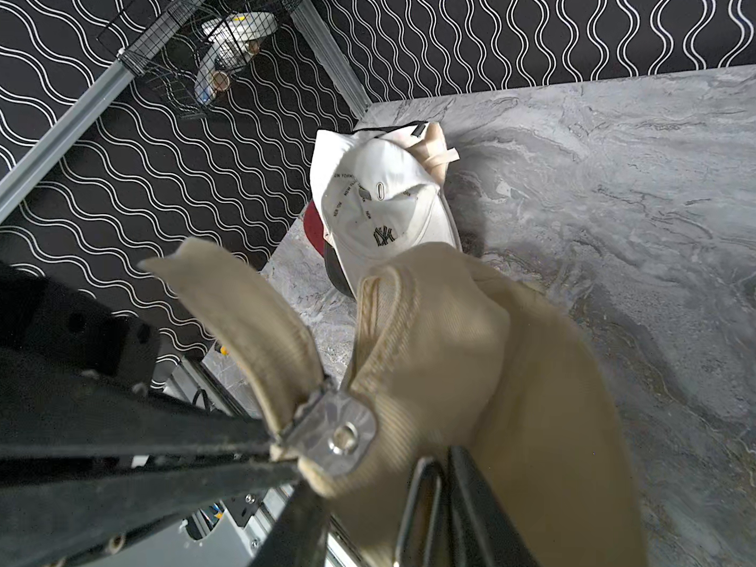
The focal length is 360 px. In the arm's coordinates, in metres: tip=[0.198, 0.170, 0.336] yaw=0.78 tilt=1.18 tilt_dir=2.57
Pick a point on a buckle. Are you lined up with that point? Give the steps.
Buckle: pixel (336, 434)
Spot straight below the gripper: (395, 468)
Gap right in the picture ≈ -0.011 m
Gap up in the picture ≈ 0.006 m
Picture right, in the arm's axes = (cos(yaw), sin(yaw)) = (cos(0.78), sin(0.78)) = (0.711, 0.703)
Picture up, in the arm's axes = (-sin(yaw), cos(yaw)) = (-0.703, 0.711)
Move = gap right × picture right + gap up × picture up = -0.011 × (0.711, 0.703) + 0.006 × (-0.703, 0.711) = (-0.012, -0.003) m
Goal = tip + move = (0.198, 0.170) + (-0.012, -0.003) = (0.186, 0.167) m
Distance to move = √((-0.012)² + (-0.003)²) = 0.012 m
Lined up (within 0.02 m)? 0.012 < 0.02, so yes
